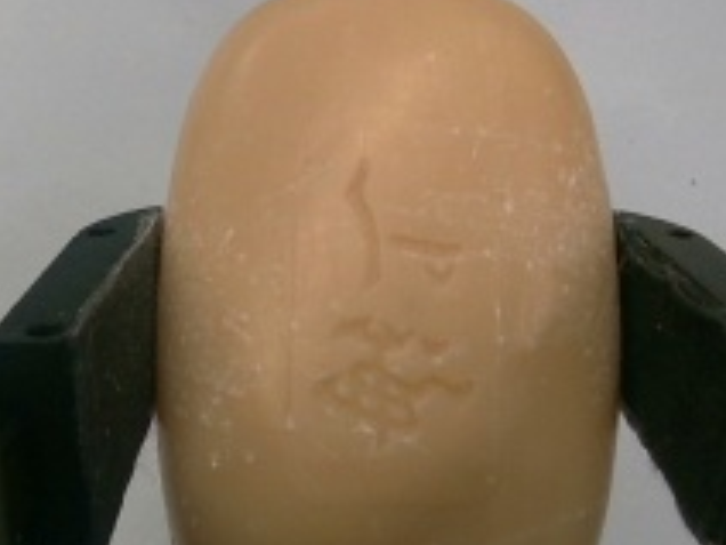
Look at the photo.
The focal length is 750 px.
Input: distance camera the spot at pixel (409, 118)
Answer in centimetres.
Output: 9.0 centimetres
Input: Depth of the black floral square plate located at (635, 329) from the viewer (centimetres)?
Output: not in this picture
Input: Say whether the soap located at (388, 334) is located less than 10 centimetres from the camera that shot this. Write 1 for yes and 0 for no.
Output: 1
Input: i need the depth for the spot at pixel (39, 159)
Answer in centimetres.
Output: 19.5 centimetres
